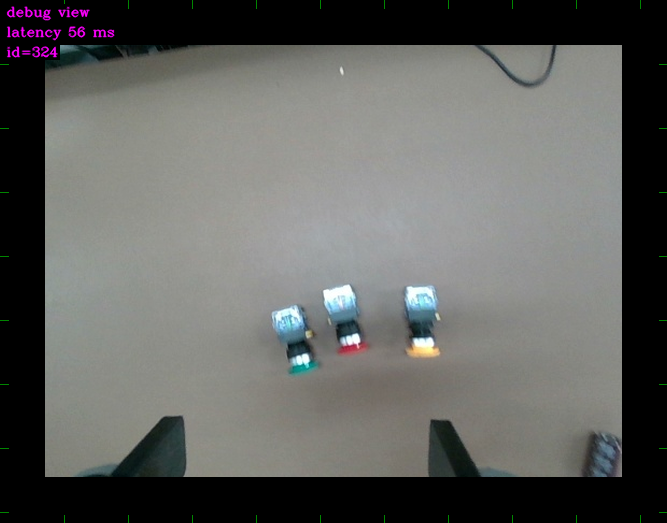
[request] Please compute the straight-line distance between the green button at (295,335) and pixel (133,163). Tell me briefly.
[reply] Just about 30.2 centimeters.
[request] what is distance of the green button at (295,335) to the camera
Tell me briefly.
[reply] Maybe 48.8 centimeters.
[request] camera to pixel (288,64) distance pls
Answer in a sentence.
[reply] It's about 52.2 centimeters away.
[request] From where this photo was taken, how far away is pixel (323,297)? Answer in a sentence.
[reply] That's 51.4 centimeters.
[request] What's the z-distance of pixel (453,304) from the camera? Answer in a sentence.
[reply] Pixel (453,304) sits about 50.1 centimeters away.
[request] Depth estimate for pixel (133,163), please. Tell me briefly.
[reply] Somewhere near 53.6 centimeters.
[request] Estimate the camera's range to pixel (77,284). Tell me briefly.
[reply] Depth: 53.9 centimeters.
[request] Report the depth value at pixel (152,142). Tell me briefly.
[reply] 53.4 centimeters.
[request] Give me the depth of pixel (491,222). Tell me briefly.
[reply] 49.9 centimeters, roughly.
